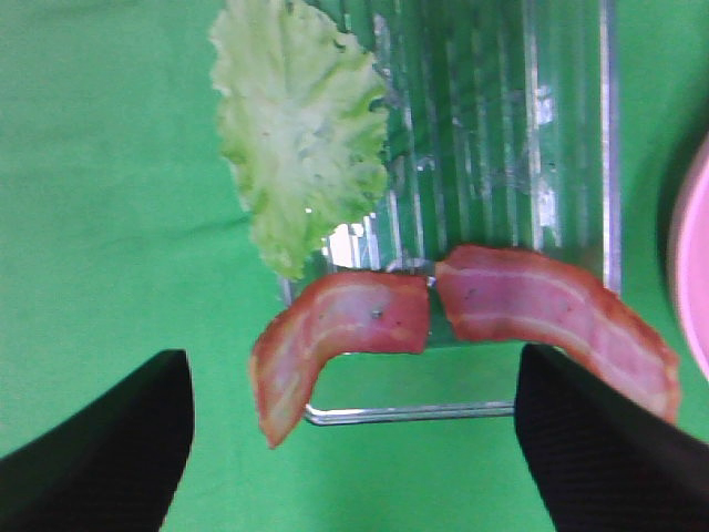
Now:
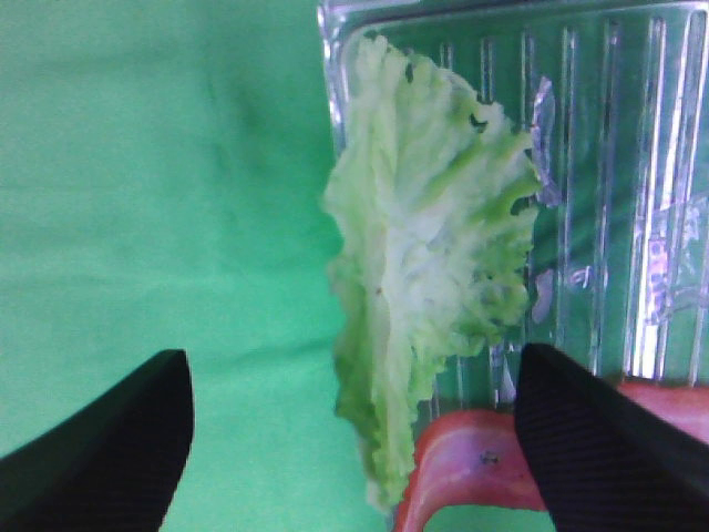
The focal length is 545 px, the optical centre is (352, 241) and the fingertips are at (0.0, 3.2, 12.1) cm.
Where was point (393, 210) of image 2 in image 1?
[285, 101]
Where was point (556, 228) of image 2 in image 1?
[402, 125]
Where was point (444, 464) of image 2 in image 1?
[341, 314]
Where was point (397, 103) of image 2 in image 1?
[280, 24]
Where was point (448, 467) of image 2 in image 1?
[344, 317]
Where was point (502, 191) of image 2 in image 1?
[362, 96]
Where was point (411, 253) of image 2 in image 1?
[302, 137]
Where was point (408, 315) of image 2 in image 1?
[301, 181]
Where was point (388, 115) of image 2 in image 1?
[274, 31]
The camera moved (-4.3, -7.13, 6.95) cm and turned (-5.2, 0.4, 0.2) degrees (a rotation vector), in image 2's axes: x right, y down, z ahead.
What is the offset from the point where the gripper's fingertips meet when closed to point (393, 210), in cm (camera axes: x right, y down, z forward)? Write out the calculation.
In image 1: (285, 101)
Lens distortion: small
Corrected for the turn = (285, 101) rotated by (5.2, -0.4, -0.2) degrees = (279, 47)
Disparity in y = 47 − 210 = -163 px
Pixels from centre = 47 − 241 = -194 px
Depth = (focal length × move down − pixels from centre × move ahead) ÷ disparity = (545 × (-7.13) − (-194) × 6.95) ÷ (-163) = (-3885.85 − (-1348.3)) ÷ (-163) = -2537.55 ÷ (-163) = 15.6 cm
Right of the camera = (x − centre x) × depth ÷ focal length = (393 − 352) × 15.6 ÷ 545 = 1.2 cm
Down from the camera = (y − centre y) × depth ÷ focal length = (210 − 241) × 15.6 ÷ 545 = -0.9 cm
From the fingertips = (right, down, depth) − fingertips = (1.2, -0.9, 15.6) − (0.0, 3.2, 12.1) = (1.2, -4.1, 3.5) cm
Between the fingers? no
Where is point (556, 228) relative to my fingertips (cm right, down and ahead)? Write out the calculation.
In image 1: (402, 125)
Lens distortion: small
Corrected for the turn = (402, 125) rotated by (5.2, -0.4, -0.2) degrees = (399, 72)
Disparity in x = 399 − 556 = -157 px
Pixels from centre = 399 − 352 = 47 px
Depth = (focal length × move right − pixels from centre × move ahead) ÷ disparity = (545 × (-4.3) − 47 × 6.95) ÷ (-157) = (-2343.5 − 326.65) ÷ (-157) = -2670.15 ÷ (-157) = 17.0 cm
Right of the camera = (x − centre x) × depth ÷ focal length = (556 − 352) × 17.0 ÷ 545 = 6.4 cm
Down from the camera = (y − centre y) × depth ÷ focal length = (228 − 241) × 17.0 ÷ 545 = -0.4 cm
From the fingertips = (right, down, depth) − fingertips = (6.4, -0.4, 17.0) − (0.0, 3.2, 12.1) = (6.4, -3.6, 4.9) cm
Between the fingers? no
